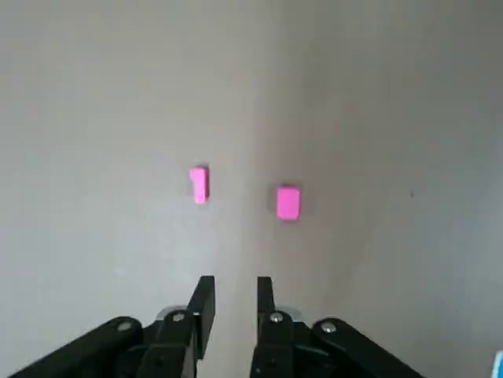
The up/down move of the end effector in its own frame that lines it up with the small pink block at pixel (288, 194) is 3cm up.
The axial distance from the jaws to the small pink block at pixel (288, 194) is 18cm.
